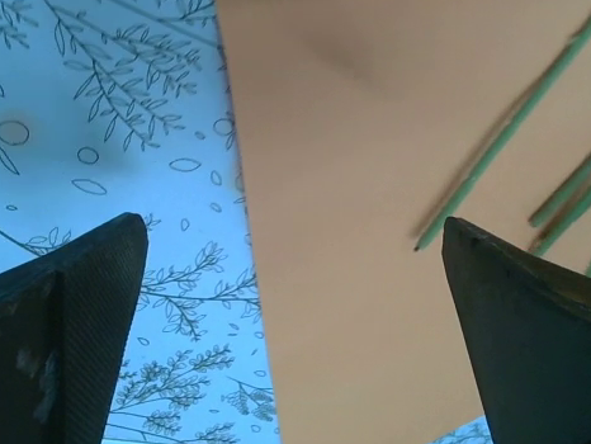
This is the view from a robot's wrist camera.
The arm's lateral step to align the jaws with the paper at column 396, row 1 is 37mm right.
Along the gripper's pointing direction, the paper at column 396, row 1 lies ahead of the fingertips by 79mm.
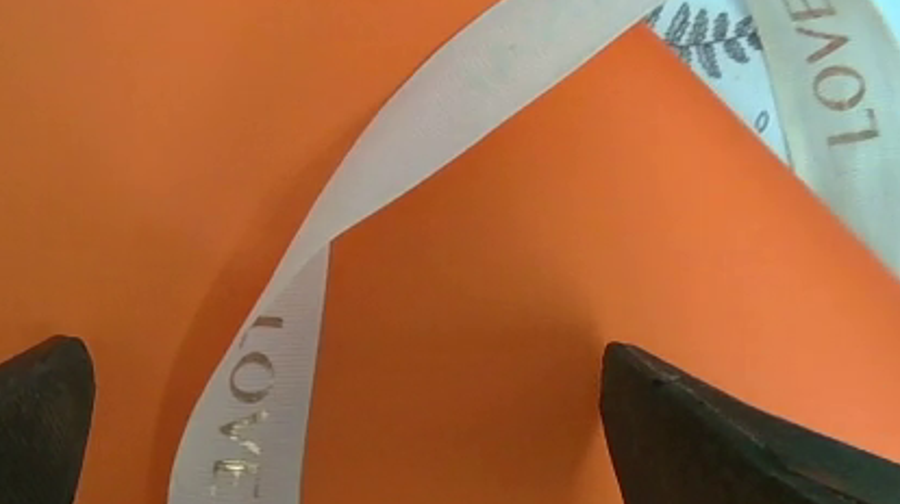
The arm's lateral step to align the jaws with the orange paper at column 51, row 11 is 53mm left.
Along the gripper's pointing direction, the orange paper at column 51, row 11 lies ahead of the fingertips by 48mm.
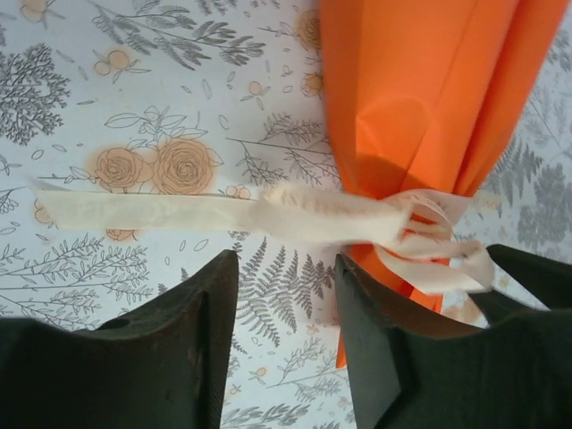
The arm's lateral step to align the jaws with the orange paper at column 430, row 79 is 89mm right.
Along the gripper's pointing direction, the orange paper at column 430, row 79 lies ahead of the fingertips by 124mm.
